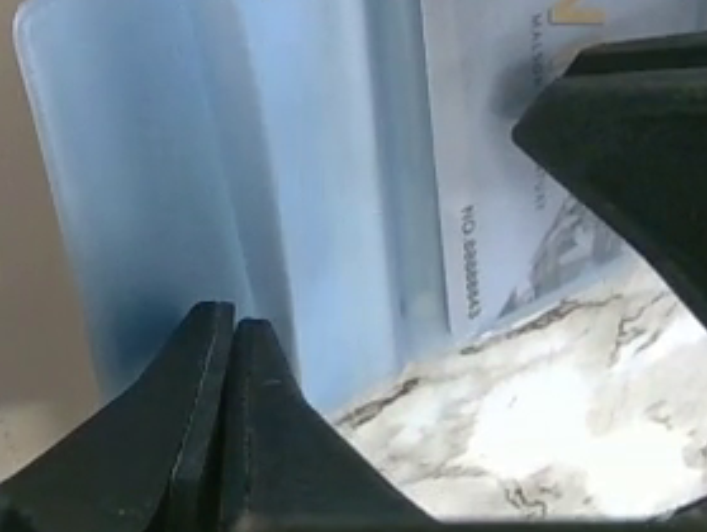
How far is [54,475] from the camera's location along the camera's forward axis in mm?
84

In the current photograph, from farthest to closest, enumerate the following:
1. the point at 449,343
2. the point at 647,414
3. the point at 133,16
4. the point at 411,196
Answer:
1. the point at 647,414
2. the point at 449,343
3. the point at 411,196
4. the point at 133,16

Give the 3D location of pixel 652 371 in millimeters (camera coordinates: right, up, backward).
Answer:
(74, -26, -255)

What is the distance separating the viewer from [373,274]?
6.88 inches

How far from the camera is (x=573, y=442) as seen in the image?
248 mm

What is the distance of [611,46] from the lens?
162 mm

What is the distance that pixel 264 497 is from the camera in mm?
81

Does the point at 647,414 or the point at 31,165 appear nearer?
the point at 31,165

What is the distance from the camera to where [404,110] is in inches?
6.38

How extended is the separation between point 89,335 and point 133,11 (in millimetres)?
47

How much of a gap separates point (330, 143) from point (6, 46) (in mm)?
54

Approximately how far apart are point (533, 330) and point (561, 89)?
7.6 centimetres

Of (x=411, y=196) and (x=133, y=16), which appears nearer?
(x=133, y=16)

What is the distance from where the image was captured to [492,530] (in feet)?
0.114

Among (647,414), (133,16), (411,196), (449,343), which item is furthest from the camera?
(647,414)

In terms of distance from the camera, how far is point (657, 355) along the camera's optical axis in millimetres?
253

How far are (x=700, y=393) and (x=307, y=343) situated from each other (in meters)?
0.145

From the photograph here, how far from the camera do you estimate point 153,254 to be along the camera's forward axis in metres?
0.143

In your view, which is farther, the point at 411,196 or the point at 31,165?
the point at 411,196

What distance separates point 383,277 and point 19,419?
66 mm

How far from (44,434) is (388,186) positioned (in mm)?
69

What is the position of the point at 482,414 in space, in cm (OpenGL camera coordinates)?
(2.8, -3.2, -22.1)

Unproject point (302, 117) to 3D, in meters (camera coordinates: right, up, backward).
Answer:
(-0.008, 0.023, -0.151)
